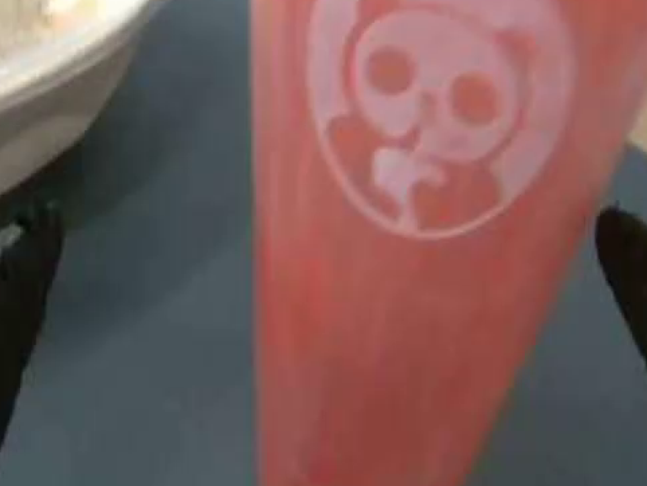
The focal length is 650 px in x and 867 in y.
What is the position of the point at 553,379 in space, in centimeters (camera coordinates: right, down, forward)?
(8.7, 3.9, 25.5)

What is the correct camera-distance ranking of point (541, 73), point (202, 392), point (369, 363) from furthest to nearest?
point (202, 392) → point (369, 363) → point (541, 73)

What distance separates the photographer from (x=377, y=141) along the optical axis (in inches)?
3.88

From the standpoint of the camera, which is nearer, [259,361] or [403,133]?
[403,133]

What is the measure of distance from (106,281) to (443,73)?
194mm

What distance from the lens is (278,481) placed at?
0.172 meters

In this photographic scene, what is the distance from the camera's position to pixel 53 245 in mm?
118

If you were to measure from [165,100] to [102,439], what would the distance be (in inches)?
5.58

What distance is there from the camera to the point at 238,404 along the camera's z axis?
0.230m

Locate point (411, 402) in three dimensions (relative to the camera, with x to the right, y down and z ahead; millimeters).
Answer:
(17, 24, 132)

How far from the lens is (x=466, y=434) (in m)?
0.147

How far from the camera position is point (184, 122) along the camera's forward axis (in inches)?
12.12

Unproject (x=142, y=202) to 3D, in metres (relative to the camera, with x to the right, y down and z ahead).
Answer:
(-0.078, -0.013, 0.276)

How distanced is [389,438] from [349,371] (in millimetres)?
18

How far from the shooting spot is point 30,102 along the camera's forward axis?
0.223 m

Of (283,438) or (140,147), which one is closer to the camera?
(283,438)

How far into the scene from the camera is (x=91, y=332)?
238mm

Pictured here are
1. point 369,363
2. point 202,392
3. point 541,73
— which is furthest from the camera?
point 202,392

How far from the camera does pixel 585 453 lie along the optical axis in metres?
0.240

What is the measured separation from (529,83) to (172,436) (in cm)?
16.7

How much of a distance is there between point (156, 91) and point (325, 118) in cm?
23.4

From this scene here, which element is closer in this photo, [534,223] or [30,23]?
[534,223]

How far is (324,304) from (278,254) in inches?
0.47
